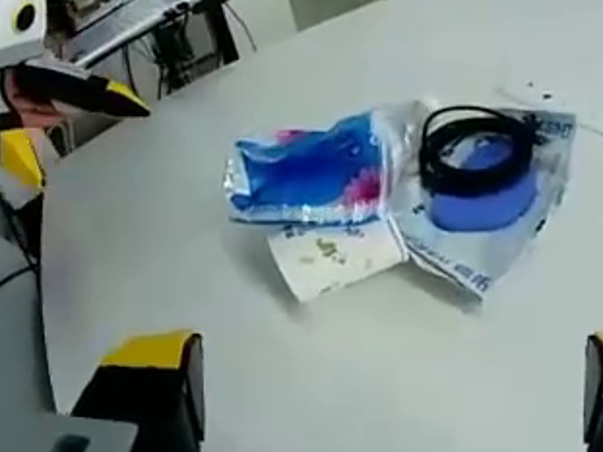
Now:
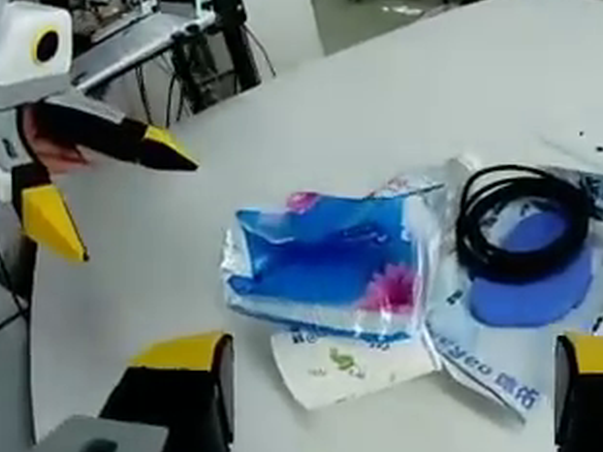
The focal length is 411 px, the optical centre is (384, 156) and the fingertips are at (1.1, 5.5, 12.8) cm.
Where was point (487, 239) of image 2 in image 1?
[446, 163]
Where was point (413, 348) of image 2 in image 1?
[383, 232]
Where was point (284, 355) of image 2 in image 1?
[279, 251]
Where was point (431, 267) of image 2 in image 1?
[394, 168]
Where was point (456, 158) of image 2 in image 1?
[419, 100]
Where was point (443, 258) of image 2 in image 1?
[406, 174]
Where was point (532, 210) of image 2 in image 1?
[484, 142]
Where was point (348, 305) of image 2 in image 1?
[330, 203]
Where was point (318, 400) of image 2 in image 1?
[308, 290]
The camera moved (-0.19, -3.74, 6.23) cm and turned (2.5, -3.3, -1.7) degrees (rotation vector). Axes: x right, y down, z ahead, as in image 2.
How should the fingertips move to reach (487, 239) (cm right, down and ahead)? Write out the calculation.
In image 1: (446, 163)
Lens distortion: small
Corrected for the turn = (446, 163) rotated by (-2.5, 3.3, 1.7) degrees = (470, 183)
Disparity in y = 183 - 239 = -56 px
Pixels from centre = 183 - 156 = 27 px
Depth = (focal length * move down - pixels from centre * move ahead) / disparity = (411 * (-3.74) - 27 * 6.23) / (-56) = (-1537.14 - 168.21) / (-56) = -1705.35 / (-56) = 30.5 cm
Right of the camera: about 7.9 cm
Down from the camera: about 6.4 cm
From the fingertips = (right, down, depth) - fingertips = (7.9, 6.4, 30.5) - (1.1, 5.5, 12.8) = (6.8, 0.9, 17.7) cm
Between the fingers? no
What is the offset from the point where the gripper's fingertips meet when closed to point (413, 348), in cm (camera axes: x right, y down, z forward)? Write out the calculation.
In image 1: (383, 232)
Lens distortion: too large to triangulate
Depth by eye: about 19.8 cm
Right of the camera: about 1.5 cm
Down from the camera: about 10.1 cm
From the fingertips = (right, down, depth) - fingertips = (1.5, 10.1, 19.8) - (1.1, 5.5, 12.8) = (0.4, 4.6, 7.0) cm
Between the fingers? no
